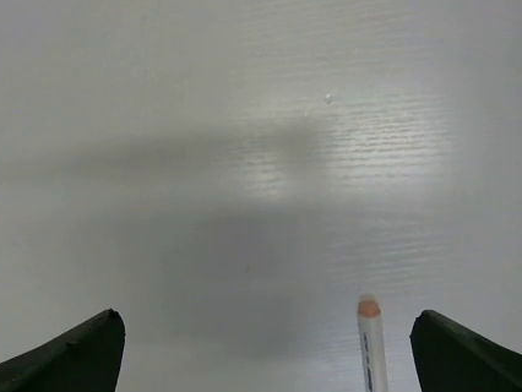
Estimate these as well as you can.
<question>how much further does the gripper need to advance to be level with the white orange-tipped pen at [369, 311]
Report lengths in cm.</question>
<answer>The forward offset of the white orange-tipped pen at [369, 311] from the gripper's fingertips along the tool axis is 8.2 centimetres.</answer>
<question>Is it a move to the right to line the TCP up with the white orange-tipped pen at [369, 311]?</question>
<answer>Yes.</answer>
